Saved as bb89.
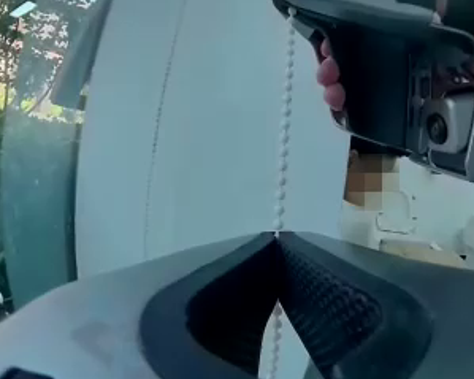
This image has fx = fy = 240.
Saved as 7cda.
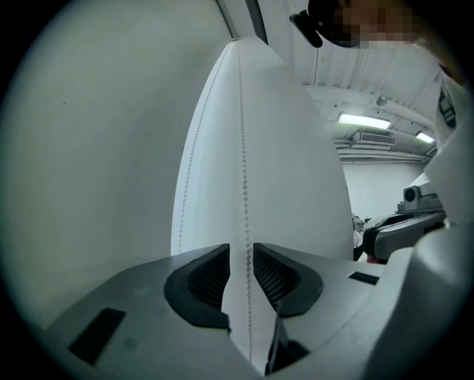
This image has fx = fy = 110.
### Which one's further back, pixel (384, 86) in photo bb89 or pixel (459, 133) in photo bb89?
pixel (384, 86) in photo bb89

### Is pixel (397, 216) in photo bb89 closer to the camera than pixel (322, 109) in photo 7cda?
no

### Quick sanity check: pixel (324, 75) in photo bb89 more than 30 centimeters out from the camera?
no

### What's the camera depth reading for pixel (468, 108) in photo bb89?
~7.8 centimeters

